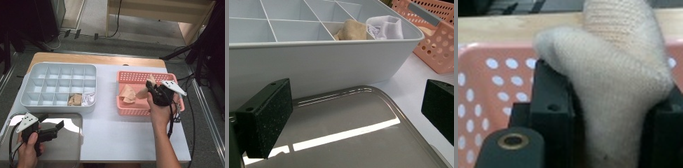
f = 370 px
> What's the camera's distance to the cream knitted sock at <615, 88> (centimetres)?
8.2
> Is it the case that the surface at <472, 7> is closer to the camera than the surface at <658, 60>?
No.
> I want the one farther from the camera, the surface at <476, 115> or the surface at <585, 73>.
surface at <476, 115>
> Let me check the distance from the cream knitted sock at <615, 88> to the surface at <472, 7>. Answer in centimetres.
159.1
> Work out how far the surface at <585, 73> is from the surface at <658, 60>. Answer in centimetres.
1.7
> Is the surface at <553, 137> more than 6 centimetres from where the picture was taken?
Yes.
